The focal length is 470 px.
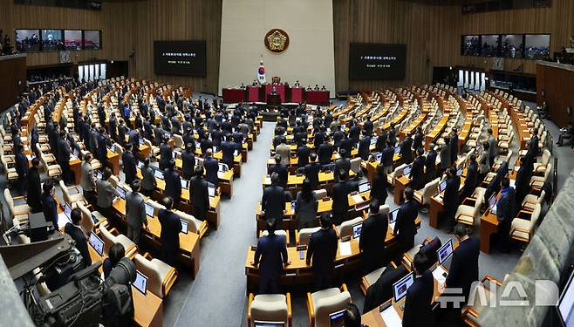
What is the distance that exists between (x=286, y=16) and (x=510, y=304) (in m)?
31.3

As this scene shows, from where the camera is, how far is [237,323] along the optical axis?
628cm

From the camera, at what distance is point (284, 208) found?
8539mm

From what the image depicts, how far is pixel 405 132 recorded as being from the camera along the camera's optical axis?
17141mm

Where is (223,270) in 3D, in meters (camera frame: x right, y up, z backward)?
(-1.05, -1.78, -7.75)

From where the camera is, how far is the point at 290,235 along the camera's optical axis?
905 centimetres

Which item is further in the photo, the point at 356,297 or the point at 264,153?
the point at 264,153

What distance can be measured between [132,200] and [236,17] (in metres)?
25.7

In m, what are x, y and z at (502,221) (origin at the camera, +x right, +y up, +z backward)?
(3.67, -0.98, -7.98)

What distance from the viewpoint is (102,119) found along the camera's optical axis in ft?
57.5

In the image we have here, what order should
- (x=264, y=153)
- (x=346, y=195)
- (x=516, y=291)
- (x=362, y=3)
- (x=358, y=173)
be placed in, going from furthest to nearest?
(x=362, y=3) → (x=264, y=153) → (x=358, y=173) → (x=346, y=195) → (x=516, y=291)

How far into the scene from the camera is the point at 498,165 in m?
12.0

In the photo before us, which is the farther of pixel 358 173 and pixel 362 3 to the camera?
pixel 362 3

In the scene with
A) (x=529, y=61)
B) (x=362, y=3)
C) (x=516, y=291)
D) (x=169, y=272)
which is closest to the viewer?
(x=516, y=291)

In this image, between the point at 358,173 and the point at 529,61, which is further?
the point at 529,61

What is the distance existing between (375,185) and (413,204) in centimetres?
193

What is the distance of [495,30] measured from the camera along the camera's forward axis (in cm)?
2956

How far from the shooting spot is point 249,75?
104ft

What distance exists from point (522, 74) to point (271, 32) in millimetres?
15591

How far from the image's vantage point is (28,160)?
36.5 ft

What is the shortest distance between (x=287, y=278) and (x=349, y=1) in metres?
28.8

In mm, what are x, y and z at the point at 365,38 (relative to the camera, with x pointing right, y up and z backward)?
(5523, 8727, -32719)

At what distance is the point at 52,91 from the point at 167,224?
70.1ft
